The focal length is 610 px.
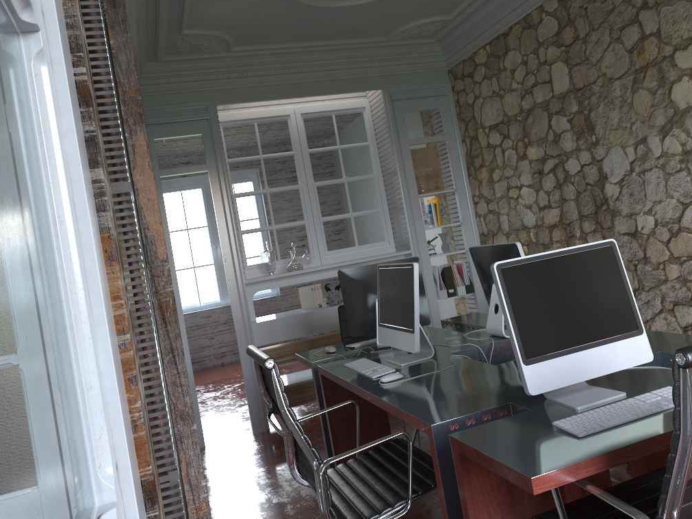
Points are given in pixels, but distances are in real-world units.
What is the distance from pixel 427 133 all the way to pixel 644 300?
9.75 ft

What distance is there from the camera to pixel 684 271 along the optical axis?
137 inches

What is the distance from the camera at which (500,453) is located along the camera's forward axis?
1647 millimetres

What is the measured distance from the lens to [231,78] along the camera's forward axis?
15.9 feet

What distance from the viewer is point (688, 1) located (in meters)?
3.12

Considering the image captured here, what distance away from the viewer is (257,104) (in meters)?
5.35

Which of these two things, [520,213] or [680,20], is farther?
[520,213]

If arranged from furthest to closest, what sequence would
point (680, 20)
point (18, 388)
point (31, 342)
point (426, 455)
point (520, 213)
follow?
point (520, 213) > point (680, 20) > point (426, 455) > point (31, 342) > point (18, 388)

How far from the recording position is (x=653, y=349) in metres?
2.43

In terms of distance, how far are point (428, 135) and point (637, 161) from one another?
2719 millimetres

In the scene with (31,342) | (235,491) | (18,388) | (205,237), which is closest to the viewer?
(18,388)

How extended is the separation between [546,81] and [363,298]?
7.05ft

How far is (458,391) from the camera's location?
2322mm

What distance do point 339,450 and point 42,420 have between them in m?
3.11

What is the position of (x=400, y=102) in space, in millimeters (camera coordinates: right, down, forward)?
(491, -1412, 5366)

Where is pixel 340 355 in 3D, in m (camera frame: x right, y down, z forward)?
(-0.03, 0.55, 3.50)

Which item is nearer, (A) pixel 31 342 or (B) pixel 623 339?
(A) pixel 31 342

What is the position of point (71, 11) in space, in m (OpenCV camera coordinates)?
(-0.31, -0.28, 0.67)

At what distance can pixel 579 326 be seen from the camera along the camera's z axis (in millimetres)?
1948

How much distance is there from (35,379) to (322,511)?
188cm

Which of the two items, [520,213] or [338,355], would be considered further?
[520,213]

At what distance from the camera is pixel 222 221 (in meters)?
4.86

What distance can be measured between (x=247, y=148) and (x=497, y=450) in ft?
13.6
